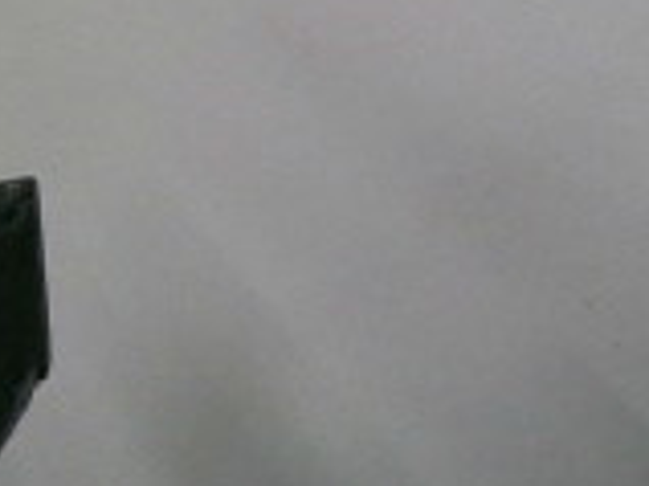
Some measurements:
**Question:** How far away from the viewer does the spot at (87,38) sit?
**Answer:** about 17.7 centimeters

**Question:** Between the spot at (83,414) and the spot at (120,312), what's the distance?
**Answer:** about 1.7 centimeters

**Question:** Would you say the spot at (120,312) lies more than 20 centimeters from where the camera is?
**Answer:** no

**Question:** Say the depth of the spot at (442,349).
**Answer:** about 13.3 centimeters

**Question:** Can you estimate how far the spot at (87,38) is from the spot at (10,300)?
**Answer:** about 11.1 centimeters

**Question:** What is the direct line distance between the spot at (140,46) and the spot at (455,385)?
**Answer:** about 9.2 centimeters

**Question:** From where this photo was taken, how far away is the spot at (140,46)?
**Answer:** about 17.4 centimeters

